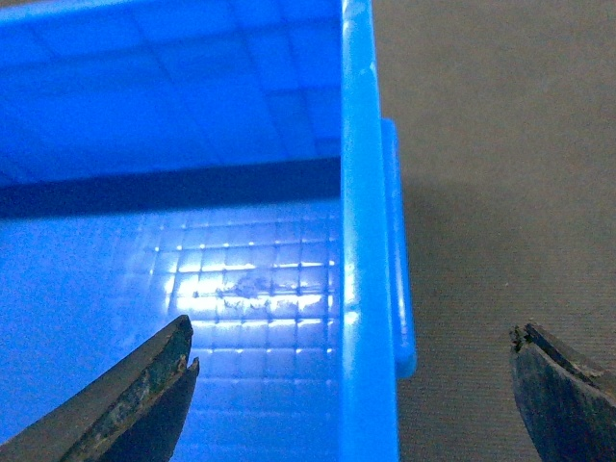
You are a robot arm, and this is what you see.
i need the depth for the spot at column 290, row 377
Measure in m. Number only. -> 0.264
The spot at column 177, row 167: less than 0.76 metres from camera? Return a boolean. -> True
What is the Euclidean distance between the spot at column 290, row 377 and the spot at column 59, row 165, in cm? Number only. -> 30.2
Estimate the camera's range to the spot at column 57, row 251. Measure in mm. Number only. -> 355
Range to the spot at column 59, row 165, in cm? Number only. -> 36.9
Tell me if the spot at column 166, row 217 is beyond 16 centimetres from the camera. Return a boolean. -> True
